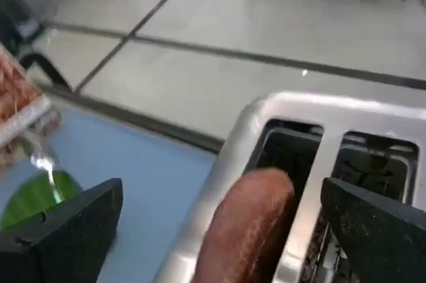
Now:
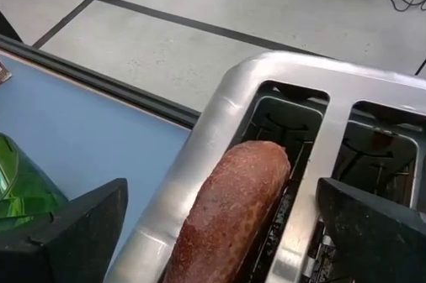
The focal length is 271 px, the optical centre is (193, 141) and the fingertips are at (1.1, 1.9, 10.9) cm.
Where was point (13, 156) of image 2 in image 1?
[70, 187]
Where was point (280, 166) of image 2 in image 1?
[280, 189]
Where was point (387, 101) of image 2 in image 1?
[373, 129]
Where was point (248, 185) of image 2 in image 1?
[251, 204]
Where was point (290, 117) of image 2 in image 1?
[297, 145]
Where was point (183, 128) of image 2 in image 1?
[213, 156]
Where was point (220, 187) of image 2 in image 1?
[230, 206]
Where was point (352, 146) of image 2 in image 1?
[355, 168]
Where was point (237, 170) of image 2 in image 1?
[243, 192]
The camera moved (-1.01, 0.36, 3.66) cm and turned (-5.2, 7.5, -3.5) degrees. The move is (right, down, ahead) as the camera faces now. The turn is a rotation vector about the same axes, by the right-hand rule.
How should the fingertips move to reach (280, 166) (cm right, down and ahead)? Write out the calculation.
Same point in image 1: (280, 189)
Lens distortion: small
With the camera's turn undone = (280, 189) rotated by (5.2, -7.5, 3.5) degrees = (239, 167)
Disparity in x = 239 - 280 = -41 px
Pixels from centre = 239 - 193 = 46 px
Depth = (focal length × move right - pixels from centre × move ahead) / disparity = (271 × (-1.01) - 46 × 3.66) / (-41) = (-273.71 - 168.36) / (-41) = -442.07 / (-41) = 10.8 cm
Right of the camera = (x - centre x) × depth / focal length = (280 - 193) × 10.8 / 271 = 3.5 cm
Down from the camera = (y - centre y) × depth / focal length = (166 - 141) × 10.8 / 271 = 1.0 cm
Offset = (right, down, depth) - fingertips = (3.5, 1.0, 10.8) - (1.1, 1.9, 10.9) = (2.4, -0.9, -0.1) cm
Is that point where the fingertips would close? maybe
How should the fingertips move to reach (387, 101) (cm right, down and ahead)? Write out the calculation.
Same point in image 1: (373, 129)
Lens distortion: small
With the camera's turn undone = (373, 129) rotated by (5.2, -7.5, 3.5) degrees = (328, 115)
Disparity in x = 328 - 387 = -59 px
Pixels from centre = 328 - 193 = 135 px
Depth = (focal length × move right - pixels from centre × move ahead) / disparity = (271 × (-1.01) - 135 × 3.66) / (-59) = (-273.71 - 494.1) / (-59) = -767.81 / (-59) = 13.0 cm
Right of the camera = (x - centre x) × depth / focal length = (387 - 193) × 13.0 / 271 = 9.3 cm
Down from the camera = (y - centre y) × depth / focal length = (101 - 141) × 13.0 / 271 = -1.9 cm
Offset = (right, down, depth) - fingertips = (9.3, -1.9, 13.0) - (1.1, 1.9, 10.9) = (8.2, -3.8, 2.1) cm
Is that point where the fingertips would close? no
